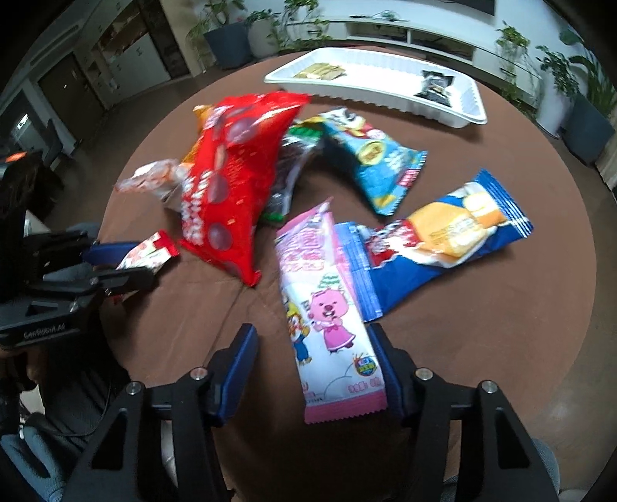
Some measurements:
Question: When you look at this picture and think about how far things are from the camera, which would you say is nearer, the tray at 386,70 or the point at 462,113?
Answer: the point at 462,113

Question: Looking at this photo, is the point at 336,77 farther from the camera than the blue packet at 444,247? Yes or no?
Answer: yes

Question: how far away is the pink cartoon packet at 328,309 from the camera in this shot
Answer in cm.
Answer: 10.3 centimetres

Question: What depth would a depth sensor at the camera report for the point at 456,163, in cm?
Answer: 17.2 centimetres

